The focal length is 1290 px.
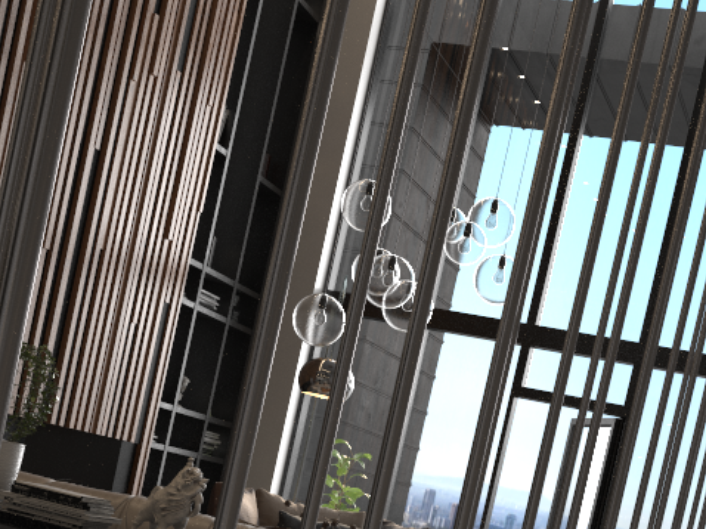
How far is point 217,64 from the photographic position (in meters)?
9.07

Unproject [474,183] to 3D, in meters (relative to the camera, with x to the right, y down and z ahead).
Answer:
(0.94, -0.59, 10.32)

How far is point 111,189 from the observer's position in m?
8.12

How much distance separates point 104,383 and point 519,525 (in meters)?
20.0

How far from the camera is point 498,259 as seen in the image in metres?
6.25

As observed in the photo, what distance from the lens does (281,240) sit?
0.38 meters

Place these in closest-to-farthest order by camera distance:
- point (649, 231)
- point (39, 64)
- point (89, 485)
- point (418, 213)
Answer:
point (39, 64) < point (89, 485) < point (649, 231) < point (418, 213)

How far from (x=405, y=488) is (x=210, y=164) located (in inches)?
111

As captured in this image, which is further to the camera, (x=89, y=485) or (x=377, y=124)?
(x=377, y=124)

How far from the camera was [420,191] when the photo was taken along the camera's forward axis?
10.5 m

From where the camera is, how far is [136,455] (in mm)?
8718

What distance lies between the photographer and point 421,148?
415 inches

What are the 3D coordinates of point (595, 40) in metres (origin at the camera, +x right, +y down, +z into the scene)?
(1.79, -1.60, 10.13)

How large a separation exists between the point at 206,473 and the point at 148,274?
2.24 meters

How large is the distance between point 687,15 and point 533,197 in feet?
0.99

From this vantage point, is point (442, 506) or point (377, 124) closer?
point (442, 506)

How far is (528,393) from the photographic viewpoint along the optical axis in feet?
31.7

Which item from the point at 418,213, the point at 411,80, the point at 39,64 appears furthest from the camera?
the point at 418,213

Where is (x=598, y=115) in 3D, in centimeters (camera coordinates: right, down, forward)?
(183, -107, 1009)

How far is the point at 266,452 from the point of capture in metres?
10.1

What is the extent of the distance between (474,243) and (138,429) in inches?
147

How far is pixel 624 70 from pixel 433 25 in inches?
61.8
